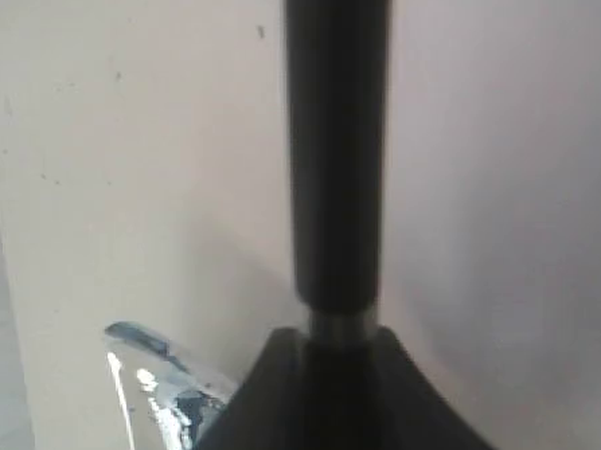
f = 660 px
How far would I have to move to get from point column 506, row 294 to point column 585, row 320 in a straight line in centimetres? 1.3
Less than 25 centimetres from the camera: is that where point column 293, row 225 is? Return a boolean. True
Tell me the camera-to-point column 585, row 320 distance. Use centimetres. 9.4
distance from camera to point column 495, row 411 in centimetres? 11.6
